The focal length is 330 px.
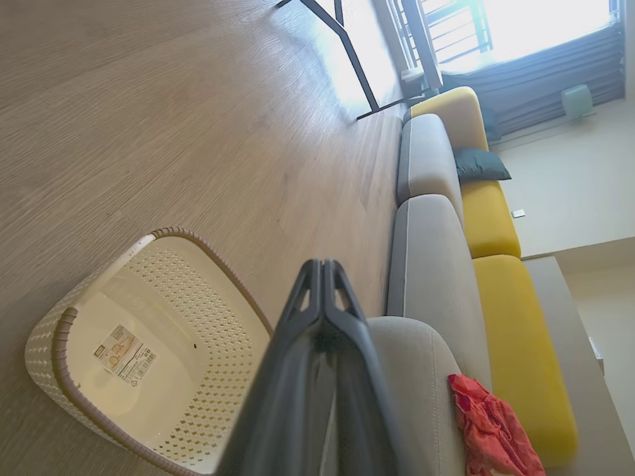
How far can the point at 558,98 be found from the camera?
321.5 centimetres

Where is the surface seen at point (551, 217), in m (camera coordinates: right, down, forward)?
(1.849, -0.159, 2.449)

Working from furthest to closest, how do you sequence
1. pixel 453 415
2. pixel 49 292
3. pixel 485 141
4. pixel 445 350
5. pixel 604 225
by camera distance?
pixel 485 141 → pixel 604 225 → pixel 445 350 → pixel 453 415 → pixel 49 292

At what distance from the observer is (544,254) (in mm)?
2265

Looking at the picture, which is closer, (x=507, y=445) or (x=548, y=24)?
(x=507, y=445)

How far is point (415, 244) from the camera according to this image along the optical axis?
1566 mm

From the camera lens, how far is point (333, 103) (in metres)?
1.480

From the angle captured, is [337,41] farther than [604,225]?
No

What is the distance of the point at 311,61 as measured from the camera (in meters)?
1.373

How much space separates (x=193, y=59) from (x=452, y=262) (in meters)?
1.209

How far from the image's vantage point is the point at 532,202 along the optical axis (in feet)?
8.747

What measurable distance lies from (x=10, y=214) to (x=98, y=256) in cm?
11.5

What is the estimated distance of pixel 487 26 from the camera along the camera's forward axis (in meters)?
3.187

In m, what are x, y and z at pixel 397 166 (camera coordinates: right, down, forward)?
(0.565, -0.515, 2.269)

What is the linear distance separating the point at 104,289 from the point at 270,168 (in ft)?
1.833

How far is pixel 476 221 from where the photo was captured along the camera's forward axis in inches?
89.37

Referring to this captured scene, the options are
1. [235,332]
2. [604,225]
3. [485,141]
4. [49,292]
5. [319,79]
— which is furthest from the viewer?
[485,141]

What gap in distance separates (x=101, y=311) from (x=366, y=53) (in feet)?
7.769

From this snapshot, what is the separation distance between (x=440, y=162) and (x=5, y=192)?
6.830ft

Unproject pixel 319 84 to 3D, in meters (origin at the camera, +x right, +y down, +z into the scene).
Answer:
(0.005, -0.669, 1.377)

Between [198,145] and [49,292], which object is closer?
[49,292]

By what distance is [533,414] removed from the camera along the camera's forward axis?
4.380 feet

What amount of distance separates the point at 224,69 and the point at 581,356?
7.155 ft
